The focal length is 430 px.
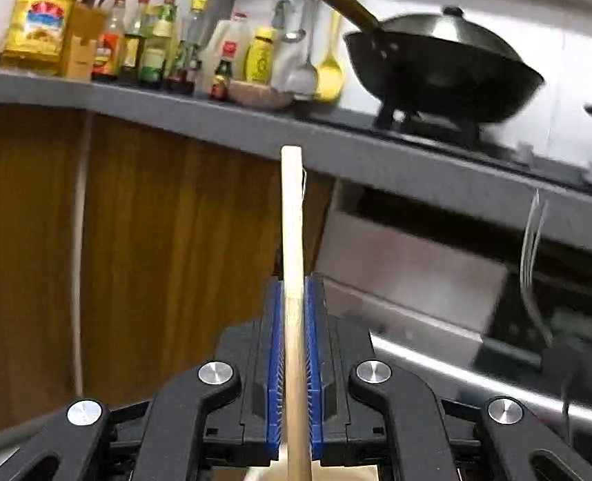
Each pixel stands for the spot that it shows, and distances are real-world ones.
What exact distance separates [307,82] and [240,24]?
26.4cm

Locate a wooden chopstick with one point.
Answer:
[297, 350]

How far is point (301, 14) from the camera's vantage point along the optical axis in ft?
3.207

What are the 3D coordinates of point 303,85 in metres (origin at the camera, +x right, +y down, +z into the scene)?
(0.020, -0.387, 1.019)

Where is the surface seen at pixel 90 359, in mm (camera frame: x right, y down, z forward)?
(-417, 253, 777)

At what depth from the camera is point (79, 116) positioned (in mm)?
641

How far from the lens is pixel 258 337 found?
0.095 metres

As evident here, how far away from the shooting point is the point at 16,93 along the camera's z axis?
500 mm

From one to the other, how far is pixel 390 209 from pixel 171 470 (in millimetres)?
468

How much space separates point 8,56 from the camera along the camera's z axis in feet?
2.577

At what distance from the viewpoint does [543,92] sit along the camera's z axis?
0.767 m

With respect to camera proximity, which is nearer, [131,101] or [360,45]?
[131,101]

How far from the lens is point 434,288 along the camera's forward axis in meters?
0.410

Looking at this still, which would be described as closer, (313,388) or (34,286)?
(313,388)

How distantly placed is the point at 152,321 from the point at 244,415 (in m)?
0.611

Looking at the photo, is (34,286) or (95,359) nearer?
(34,286)

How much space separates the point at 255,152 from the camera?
458 millimetres

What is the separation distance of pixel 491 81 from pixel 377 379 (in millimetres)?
586
